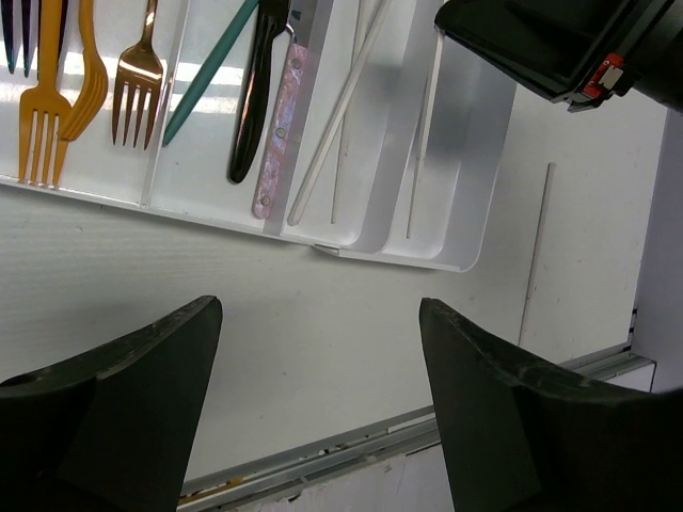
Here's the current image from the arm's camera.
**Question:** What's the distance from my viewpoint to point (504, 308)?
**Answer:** 44.4 centimeters

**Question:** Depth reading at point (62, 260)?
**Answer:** 24.0 centimeters

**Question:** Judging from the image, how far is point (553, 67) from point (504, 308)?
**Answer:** 28.4 centimeters

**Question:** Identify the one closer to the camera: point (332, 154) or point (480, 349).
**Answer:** point (480, 349)

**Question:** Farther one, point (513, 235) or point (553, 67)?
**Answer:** point (513, 235)

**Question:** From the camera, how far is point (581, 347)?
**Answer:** 53.6 centimeters

